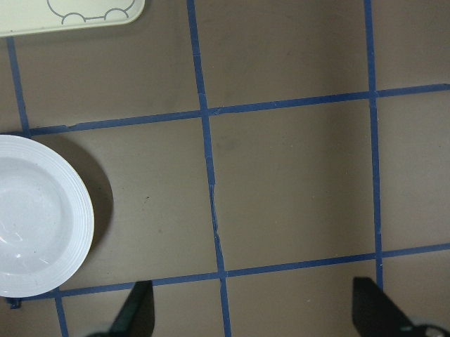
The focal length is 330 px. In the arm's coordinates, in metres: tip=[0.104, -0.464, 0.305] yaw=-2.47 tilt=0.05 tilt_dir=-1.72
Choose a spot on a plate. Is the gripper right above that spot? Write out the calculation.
Plate: pixel (46, 205)
Spot straight below the gripper: (227, 192)
Offset right in the picture: about -0.256 m
Offset up in the picture: about -0.010 m
Picture right, in the arm's axes = (cos(yaw), sin(yaw)) = (cos(-2.47), sin(-2.47)) = (-0.783, -0.622)
Picture up, in the arm's axes = (-sin(yaw), cos(yaw)) = (0.622, -0.783)
Move = offset right * picture right + offset up * picture up = -0.256 * (-0.783, -0.622) + (-0.010) * (0.622, -0.783) = (0.194, 0.167) m
Target = tip + move = (0.104, -0.464) + (0.194, 0.167) = (0.298, -0.297) m
Distance to move = sqrt(0.194^2 + 0.167^2) = 0.256 m
Lined up (within 0.02 m)? 0.256 >= 0.02, so no
